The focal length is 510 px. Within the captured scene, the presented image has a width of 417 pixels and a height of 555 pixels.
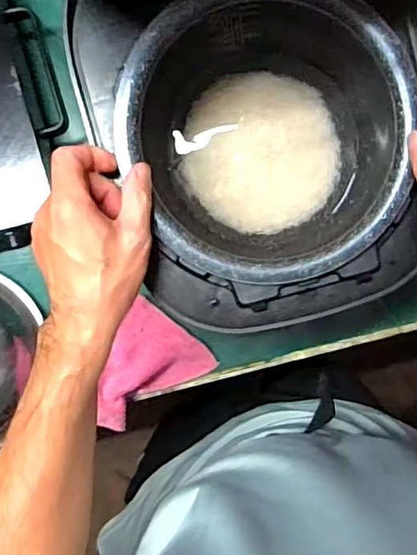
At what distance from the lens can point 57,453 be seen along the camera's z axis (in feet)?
1.17

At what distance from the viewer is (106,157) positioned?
1.295 feet

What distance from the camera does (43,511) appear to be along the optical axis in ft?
1.16

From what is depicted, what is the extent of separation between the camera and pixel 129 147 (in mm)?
405

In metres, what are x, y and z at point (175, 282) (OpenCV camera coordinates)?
(-0.026, 0.004, 0.421)

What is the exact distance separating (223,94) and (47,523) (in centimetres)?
38.5

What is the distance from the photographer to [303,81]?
490 millimetres

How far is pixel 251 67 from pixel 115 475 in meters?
0.61

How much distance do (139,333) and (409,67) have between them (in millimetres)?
392

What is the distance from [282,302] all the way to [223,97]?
212mm

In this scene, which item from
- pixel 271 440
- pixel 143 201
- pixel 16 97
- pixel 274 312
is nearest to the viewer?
pixel 143 201

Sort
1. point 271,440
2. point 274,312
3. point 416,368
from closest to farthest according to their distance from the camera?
point 274,312
point 271,440
point 416,368

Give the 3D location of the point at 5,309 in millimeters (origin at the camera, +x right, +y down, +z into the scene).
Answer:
(-225, 35, 587)

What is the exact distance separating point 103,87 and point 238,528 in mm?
341

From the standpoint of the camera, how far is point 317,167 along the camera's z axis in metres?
0.49

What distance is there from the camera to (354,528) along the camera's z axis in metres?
0.31

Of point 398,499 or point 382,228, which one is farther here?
point 382,228

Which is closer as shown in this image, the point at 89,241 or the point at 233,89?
the point at 89,241

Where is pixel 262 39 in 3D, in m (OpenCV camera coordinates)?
(0.050, -0.220, 0.468)

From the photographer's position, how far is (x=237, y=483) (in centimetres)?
39.1

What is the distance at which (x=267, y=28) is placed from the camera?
0.46 meters

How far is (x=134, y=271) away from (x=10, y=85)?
28.5 cm

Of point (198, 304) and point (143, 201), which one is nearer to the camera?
point (143, 201)
